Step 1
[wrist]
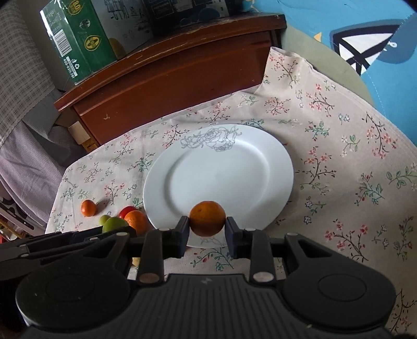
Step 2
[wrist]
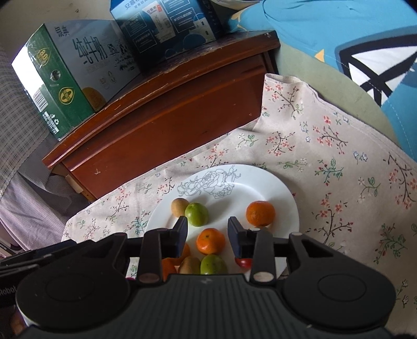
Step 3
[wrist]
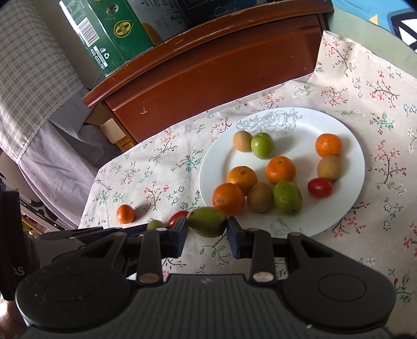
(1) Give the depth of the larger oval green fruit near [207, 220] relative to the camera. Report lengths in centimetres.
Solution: Approx. 13.8 centimeters
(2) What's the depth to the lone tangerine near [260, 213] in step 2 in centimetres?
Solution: Approx. 19.7 centimeters
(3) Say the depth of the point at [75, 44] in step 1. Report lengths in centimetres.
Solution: Approx. 23.1 centimeters
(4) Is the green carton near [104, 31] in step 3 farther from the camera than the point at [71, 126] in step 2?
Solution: Nope
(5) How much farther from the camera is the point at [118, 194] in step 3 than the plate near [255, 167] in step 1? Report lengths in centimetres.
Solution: 8.4 centimeters
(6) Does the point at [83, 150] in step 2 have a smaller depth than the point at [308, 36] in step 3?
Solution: Nope
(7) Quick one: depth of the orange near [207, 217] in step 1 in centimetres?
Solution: Approx. 13.5 centimeters
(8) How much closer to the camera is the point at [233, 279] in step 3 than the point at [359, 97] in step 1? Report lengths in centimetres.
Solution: 10.6 centimeters
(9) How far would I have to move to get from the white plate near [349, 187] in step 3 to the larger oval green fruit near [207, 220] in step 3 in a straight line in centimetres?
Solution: Approx. 14.5 centimeters
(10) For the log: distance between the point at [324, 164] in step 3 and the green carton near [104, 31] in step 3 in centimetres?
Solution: Approx. 36.7 centimeters
